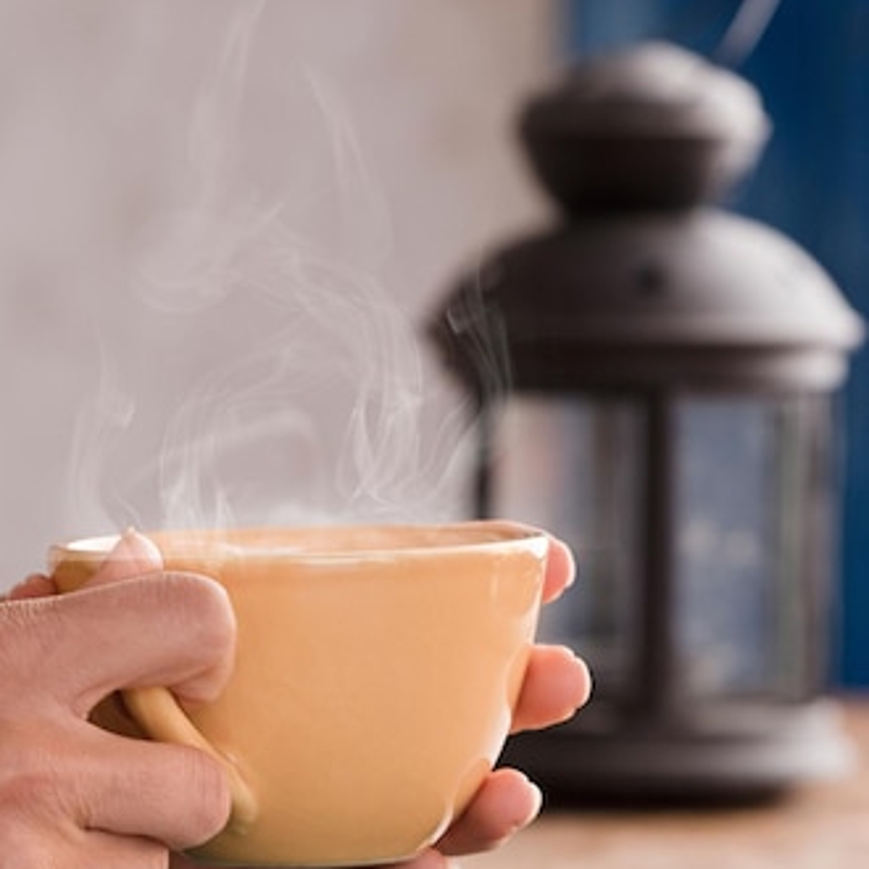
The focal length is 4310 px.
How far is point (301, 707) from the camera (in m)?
0.894
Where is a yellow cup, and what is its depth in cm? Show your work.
Position in the image: (346, 680)
Edges: (114, 728), (535, 612)
Span in pixels = √((535 − 114)² + (728 − 612)²) = 437 px
Physical span ≈ 9.1 cm
Distance = focal length × physical span ÷ span in pixels = 4310 × 9.1 ÷ 437 = 89.8 cm
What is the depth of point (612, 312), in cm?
167.6
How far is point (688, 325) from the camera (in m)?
1.670
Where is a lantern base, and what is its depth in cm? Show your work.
Position in the image: (685, 754)
Edges: (504, 762), (851, 749)
Span in pixels = √((851 − 504)² + (762 − 749)²) = 347 px
Physical span ≈ 13.1 cm
Distance = focal length × physical span ÷ span in pixels = 4310 × 13.1 ÷ 347 = 162.7 cm
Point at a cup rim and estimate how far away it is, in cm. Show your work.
Position in the image: (322, 541)
Edges: (48, 551), (549, 535)
Span in pixels = √((549 − 48)² + (551 − 535)²) = 501 px
Physical span ≈ 11.2 cm
Distance = focal length × physical span ÷ span in pixels = 4310 × 11.2 ÷ 501 = 96.4 cm
